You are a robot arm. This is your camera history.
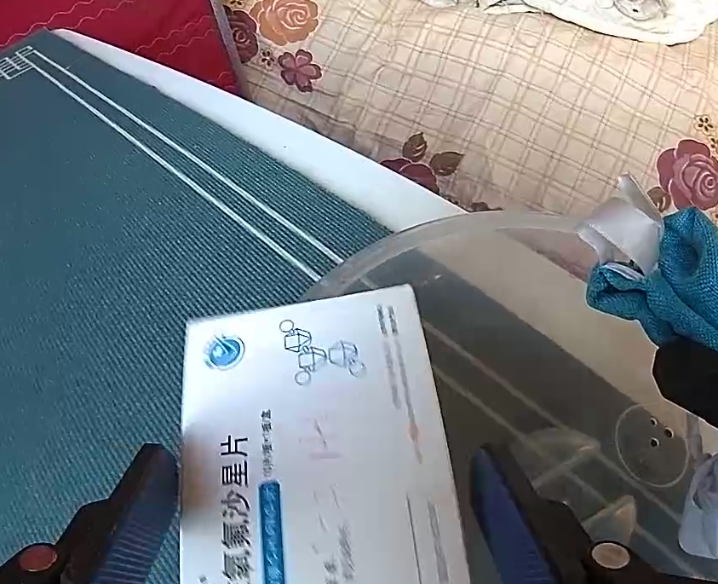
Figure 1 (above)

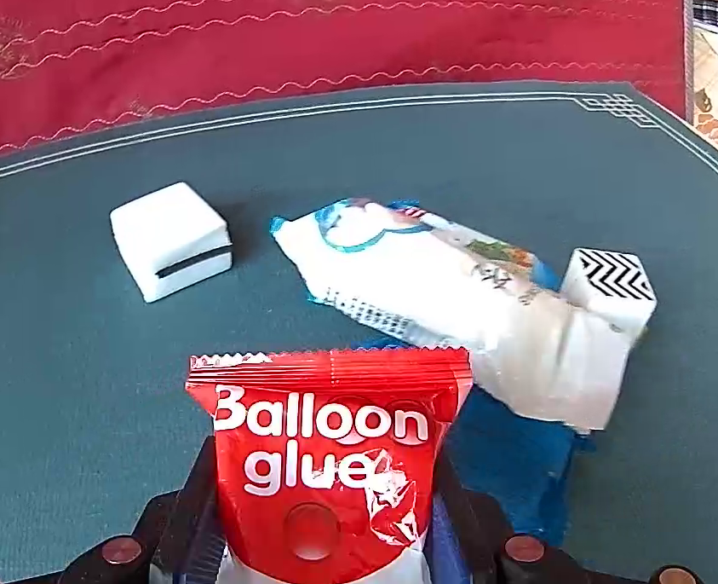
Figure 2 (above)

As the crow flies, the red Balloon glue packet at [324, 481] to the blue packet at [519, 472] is 0.08 metres.
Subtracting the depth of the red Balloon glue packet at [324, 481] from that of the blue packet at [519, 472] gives 0.06 metres.
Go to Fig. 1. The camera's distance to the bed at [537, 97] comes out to 0.76 metres.
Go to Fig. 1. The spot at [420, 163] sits 0.89 metres from the camera.
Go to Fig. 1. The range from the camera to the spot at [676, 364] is 0.11 metres.
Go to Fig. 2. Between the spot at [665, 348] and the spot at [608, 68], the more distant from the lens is the spot at [608, 68].
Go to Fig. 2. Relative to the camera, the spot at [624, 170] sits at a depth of 0.35 metres.
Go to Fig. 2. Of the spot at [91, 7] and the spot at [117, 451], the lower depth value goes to the spot at [117, 451].
